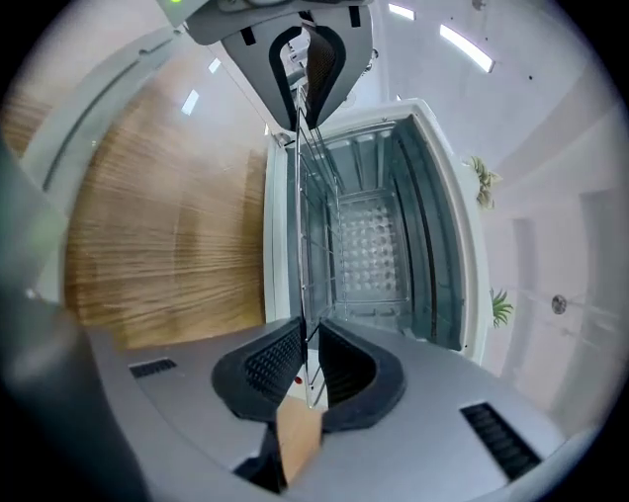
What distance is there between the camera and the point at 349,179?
31.9 cm

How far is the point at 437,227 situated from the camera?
0.525 ft

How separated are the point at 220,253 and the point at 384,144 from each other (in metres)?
0.290

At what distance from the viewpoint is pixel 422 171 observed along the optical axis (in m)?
0.167

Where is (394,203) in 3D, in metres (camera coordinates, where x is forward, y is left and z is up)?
(0.356, -0.210, 0.126)

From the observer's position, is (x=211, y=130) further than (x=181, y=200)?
Yes

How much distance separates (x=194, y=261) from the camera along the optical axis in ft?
0.366

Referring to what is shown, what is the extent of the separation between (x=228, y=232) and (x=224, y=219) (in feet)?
0.049

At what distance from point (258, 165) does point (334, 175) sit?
0.558 ft

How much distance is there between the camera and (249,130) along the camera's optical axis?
18.2 cm

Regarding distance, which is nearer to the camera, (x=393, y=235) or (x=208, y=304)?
(x=208, y=304)

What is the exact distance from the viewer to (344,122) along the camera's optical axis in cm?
17.9

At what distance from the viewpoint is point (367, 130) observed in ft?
0.606

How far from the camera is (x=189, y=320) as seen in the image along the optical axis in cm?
9.9

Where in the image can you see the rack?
[311, 234]

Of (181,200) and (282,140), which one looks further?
(282,140)

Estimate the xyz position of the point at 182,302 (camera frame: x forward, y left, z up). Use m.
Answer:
(0.096, 0.109, -0.043)

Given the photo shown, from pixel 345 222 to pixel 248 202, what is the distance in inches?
11.18
